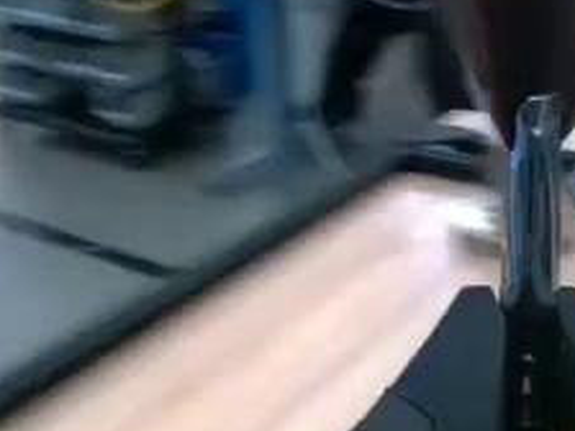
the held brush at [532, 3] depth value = 9 cm
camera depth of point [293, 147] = 304 cm
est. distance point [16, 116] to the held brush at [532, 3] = 363 cm
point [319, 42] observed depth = 301 cm
